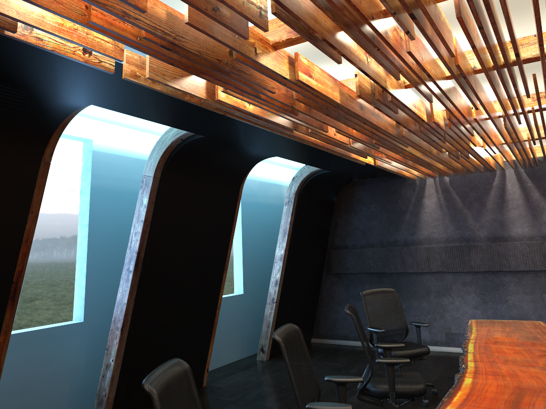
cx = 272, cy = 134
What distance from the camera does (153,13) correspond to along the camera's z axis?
8.04ft

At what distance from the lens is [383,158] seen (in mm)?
6315

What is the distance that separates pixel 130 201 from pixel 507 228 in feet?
19.7

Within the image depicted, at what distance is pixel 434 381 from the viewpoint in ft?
20.4

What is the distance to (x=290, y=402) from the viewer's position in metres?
5.58

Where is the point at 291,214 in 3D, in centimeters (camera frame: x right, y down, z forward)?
(33, 137, 803)

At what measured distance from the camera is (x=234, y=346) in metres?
7.90

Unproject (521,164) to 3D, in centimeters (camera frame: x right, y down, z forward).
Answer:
(384, 47, 724)

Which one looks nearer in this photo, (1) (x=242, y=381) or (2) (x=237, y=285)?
(1) (x=242, y=381)

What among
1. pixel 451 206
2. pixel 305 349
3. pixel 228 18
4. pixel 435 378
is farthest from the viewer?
pixel 451 206

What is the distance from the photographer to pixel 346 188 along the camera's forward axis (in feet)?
30.7

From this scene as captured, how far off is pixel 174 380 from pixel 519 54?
279 centimetres

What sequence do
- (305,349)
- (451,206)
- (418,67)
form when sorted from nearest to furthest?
1. (418,67)
2. (305,349)
3. (451,206)

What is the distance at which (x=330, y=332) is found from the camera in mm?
8979

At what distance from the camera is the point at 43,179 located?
4211mm

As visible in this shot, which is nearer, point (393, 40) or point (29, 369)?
point (393, 40)

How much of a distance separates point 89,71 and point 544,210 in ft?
23.8

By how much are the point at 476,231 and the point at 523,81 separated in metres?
5.23

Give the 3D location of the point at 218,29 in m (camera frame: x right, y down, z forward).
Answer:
(-0.30, -0.58, 2.58)

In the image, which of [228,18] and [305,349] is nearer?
[228,18]

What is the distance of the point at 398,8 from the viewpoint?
2.42 m

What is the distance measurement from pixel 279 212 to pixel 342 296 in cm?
208

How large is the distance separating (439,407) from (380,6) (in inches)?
95.2
